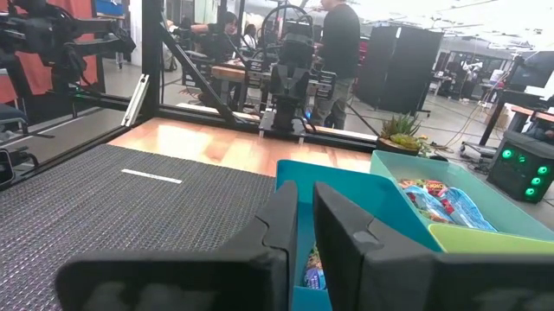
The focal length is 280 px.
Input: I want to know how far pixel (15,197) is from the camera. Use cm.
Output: Its depth is about 35.8 centimetres.
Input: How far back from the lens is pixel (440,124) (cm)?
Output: 458.7 centimetres, roughly.
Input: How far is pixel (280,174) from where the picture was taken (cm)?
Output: Its depth is about 45.1 centimetres.
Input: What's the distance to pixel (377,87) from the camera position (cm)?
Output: It's 468.6 centimetres away.
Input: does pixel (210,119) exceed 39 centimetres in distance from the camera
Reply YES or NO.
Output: YES
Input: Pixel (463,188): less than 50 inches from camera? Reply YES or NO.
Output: YES
